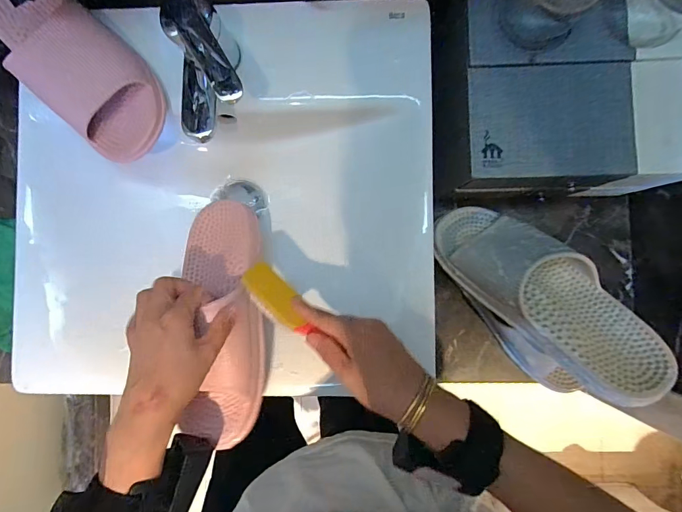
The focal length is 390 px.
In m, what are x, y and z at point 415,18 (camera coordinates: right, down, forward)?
(0.080, -0.263, 0.431)

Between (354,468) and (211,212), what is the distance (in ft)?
1.01

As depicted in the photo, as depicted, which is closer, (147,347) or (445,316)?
(147,347)

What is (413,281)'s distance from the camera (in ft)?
1.42

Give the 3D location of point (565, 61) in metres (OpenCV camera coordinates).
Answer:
(0.237, -0.209, 0.435)

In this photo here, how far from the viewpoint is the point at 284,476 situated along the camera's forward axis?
0.39 m

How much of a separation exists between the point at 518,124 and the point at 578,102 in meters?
0.07

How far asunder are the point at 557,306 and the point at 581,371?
2.77 inches

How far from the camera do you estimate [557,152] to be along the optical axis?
43.8cm

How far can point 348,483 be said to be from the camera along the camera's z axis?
0.36m

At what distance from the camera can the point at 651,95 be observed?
43.6 centimetres

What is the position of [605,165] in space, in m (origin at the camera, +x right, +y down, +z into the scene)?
(0.278, -0.098, 0.440)

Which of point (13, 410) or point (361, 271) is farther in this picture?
point (13, 410)

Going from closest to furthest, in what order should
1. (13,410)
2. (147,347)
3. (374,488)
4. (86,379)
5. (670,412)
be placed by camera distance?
(147,347)
(374,488)
(86,379)
(670,412)
(13,410)

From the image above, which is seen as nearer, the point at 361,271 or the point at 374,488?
the point at 374,488

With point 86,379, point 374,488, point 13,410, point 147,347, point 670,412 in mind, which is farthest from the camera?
point 13,410

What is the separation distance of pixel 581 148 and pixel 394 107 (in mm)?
202

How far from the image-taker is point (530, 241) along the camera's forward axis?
0.45 meters

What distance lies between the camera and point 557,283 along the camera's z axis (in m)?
0.48

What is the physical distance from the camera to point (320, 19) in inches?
17.16

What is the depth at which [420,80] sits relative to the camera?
0.43 meters

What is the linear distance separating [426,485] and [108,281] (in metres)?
0.42

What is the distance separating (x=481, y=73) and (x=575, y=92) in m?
0.10
